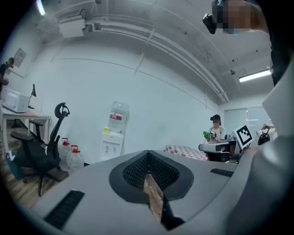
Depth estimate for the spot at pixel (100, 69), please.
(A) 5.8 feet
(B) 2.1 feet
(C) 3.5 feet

C

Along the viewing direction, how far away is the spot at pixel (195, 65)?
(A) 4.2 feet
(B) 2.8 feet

A

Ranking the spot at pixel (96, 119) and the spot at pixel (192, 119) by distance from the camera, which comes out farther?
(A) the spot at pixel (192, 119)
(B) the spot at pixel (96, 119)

A

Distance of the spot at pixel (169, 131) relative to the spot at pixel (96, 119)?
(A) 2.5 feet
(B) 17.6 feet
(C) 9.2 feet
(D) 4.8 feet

D

